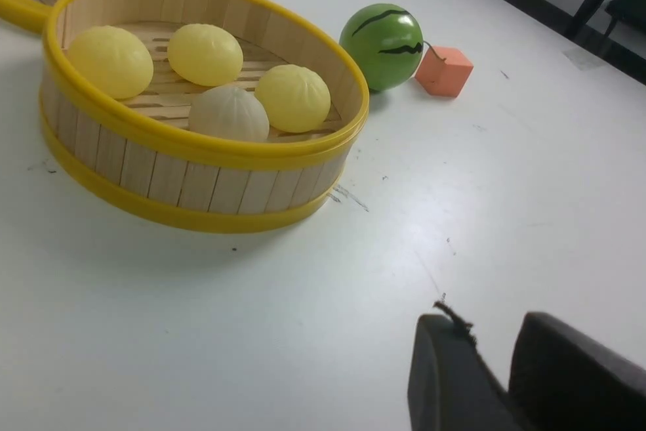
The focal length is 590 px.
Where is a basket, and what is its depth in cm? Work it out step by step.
Pixel: (202, 149)
Edges: (46, 66), (351, 146)
Span in pixels = √((351 - 46)² + (146 - 66)²) = 315 px
True span ≈ 18.7 cm
Distance from the camera = focal length · true span / span in pixels = 590 · 18.7 / 315 = 35.0 cm
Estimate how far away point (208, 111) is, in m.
0.355
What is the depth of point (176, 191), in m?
0.339
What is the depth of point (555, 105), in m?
0.654
